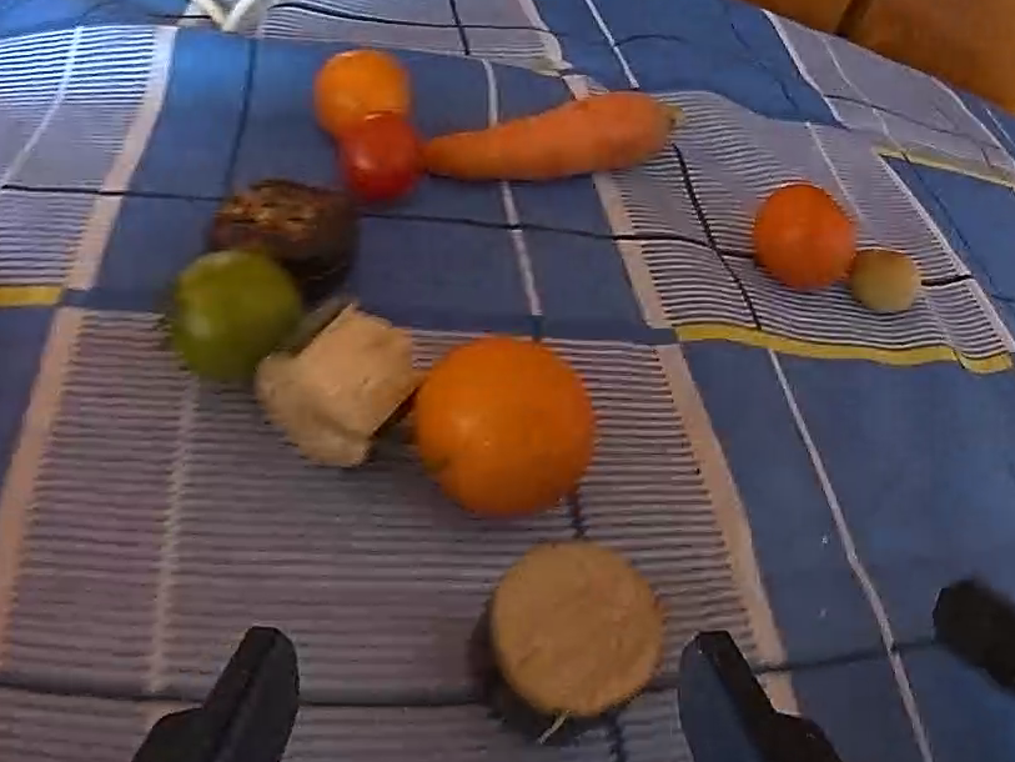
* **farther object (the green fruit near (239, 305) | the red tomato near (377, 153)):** The red tomato.
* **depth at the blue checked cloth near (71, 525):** 15.0 cm.
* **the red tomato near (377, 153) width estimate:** 2.5 cm.
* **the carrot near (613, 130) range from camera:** 25.9 cm.
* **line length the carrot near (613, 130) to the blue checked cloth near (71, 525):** 21.8 cm.
